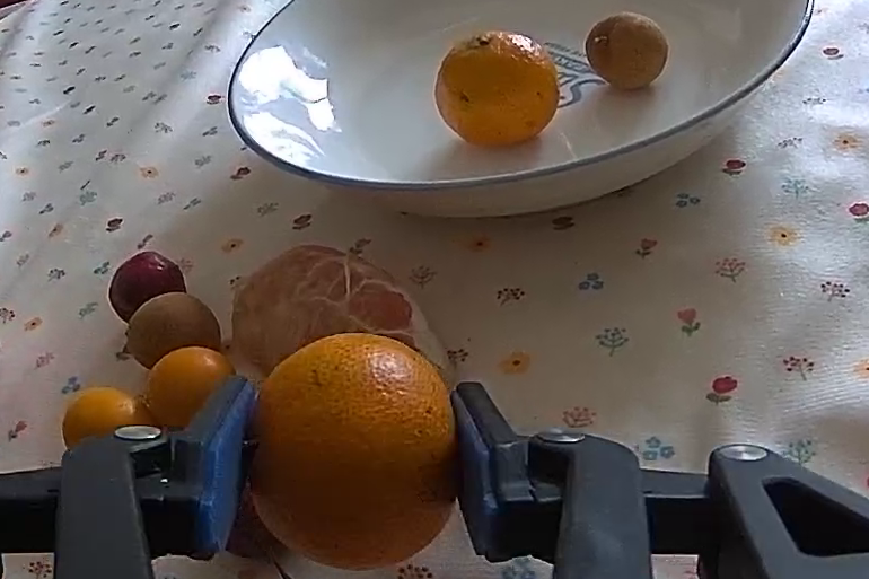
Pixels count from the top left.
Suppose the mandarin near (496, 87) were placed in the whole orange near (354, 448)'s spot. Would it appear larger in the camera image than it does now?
yes
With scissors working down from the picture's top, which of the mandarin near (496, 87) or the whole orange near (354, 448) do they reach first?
the mandarin
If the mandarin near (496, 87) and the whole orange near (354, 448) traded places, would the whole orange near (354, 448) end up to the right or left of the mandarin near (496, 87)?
right
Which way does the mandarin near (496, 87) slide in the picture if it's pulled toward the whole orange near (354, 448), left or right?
left
